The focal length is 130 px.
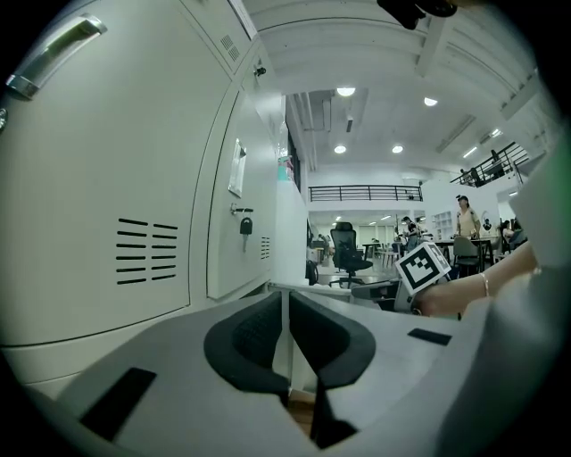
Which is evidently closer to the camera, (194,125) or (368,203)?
(194,125)

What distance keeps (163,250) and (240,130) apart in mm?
264

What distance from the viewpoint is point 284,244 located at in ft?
1.602

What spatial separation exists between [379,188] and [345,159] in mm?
2153

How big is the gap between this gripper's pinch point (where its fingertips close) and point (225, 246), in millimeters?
144

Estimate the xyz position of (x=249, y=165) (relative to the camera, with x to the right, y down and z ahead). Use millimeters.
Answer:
(-82, -141, 287)

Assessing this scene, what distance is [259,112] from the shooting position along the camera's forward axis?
1.077ft

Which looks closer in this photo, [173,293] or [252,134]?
[173,293]

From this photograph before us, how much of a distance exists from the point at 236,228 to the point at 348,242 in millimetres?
2430

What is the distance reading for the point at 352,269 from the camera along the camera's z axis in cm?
206.4

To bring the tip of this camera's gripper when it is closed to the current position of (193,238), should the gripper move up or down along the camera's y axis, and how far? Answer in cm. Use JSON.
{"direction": "up", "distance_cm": 3.8}

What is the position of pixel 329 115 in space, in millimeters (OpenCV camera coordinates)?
(1524, -3826, 3725)

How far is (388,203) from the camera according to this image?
5.154 m

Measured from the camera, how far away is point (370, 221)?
536.0 cm

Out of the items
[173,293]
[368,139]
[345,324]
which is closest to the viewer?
[345,324]

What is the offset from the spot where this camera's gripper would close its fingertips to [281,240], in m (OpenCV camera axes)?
(-0.021, -0.004, 0.379)

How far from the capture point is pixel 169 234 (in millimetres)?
125

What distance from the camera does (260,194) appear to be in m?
0.350

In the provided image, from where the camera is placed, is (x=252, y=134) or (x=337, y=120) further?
(x=337, y=120)

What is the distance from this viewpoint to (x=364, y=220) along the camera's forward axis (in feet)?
17.970

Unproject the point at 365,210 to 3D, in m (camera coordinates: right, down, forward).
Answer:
(3.619, -0.763, 5.552)

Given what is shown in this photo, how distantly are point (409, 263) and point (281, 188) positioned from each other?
17.92 inches

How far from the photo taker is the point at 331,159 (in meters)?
5.981

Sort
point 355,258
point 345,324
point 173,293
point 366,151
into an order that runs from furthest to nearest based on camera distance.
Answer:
point 366,151 > point 355,258 > point 173,293 > point 345,324

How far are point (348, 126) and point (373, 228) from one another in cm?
418.0

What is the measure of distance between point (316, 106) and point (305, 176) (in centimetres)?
290.6

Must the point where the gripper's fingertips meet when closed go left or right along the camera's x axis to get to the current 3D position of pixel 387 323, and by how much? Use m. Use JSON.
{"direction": "right", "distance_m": 0.044}
